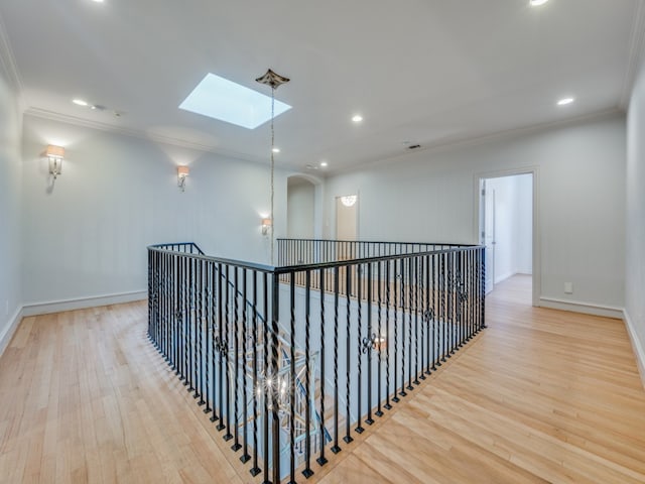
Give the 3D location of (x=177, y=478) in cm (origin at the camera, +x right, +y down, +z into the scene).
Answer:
(-70, 114, 133)

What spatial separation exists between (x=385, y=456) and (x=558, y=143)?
4.78 meters

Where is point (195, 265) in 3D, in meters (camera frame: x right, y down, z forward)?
(-0.98, 0.18, 2.11)

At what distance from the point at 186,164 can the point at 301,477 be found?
5243 mm

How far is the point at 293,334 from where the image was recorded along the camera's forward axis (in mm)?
1395

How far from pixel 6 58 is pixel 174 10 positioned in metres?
1.91

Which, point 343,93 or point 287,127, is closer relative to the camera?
point 343,93

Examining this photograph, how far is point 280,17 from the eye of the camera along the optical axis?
2086mm

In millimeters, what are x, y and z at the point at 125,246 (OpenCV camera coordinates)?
(-3213, 74, 4480)

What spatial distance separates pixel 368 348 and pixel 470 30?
8.40 feet

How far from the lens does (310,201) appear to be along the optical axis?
912cm

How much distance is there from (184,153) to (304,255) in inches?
127

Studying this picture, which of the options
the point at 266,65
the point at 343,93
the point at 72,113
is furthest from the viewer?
the point at 72,113

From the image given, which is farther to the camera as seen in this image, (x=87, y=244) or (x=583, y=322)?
(x=87, y=244)

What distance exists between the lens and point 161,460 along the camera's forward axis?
1.43 metres

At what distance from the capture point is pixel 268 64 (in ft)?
8.62

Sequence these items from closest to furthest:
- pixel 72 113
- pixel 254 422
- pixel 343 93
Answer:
pixel 254 422 < pixel 343 93 < pixel 72 113

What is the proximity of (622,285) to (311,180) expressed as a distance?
243 inches

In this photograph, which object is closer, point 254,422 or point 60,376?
point 254,422

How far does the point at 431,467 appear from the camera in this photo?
135cm

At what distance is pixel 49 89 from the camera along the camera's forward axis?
3162 mm

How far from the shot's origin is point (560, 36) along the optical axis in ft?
7.41

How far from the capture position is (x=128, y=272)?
177 inches
